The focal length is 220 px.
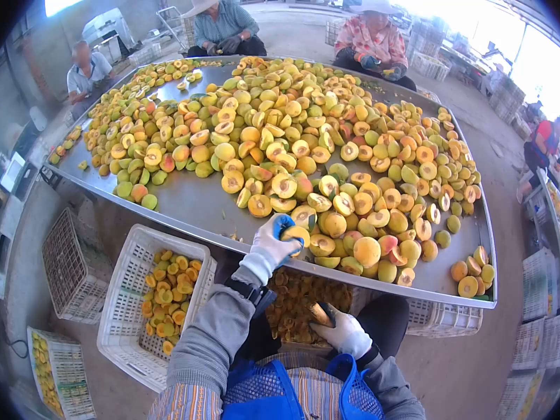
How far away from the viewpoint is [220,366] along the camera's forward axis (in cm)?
25.5

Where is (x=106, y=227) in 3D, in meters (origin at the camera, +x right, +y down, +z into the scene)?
(-1.047, 0.095, 0.979)

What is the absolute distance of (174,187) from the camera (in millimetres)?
613

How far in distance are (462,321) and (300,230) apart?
635mm

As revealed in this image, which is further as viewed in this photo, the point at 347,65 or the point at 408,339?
the point at 347,65

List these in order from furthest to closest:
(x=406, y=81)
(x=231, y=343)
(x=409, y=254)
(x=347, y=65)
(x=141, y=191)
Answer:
(x=347, y=65) > (x=406, y=81) > (x=141, y=191) > (x=409, y=254) > (x=231, y=343)

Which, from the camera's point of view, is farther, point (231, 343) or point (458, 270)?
point (458, 270)

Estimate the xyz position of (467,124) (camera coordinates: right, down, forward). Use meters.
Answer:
(2.103, -0.993, 1.590)

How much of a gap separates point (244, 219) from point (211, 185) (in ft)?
0.532

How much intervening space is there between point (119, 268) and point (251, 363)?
57.7 centimetres

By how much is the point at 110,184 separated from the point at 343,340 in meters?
0.877

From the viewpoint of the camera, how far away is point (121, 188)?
532 millimetres

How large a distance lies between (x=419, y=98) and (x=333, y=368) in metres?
1.354

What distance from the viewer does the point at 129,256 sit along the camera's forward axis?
649mm

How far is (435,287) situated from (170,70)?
65.81 inches

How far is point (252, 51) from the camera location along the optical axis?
1282 mm

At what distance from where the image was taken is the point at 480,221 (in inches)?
21.50

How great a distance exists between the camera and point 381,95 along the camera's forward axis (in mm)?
918

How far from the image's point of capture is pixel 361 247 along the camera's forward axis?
1.401 feet

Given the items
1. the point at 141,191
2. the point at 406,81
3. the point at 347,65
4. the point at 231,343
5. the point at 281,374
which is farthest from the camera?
the point at 347,65

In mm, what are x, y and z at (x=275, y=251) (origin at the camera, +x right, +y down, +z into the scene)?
(-8, 74, 380)

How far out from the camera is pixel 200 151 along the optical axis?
2.020ft

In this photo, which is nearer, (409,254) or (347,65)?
(409,254)
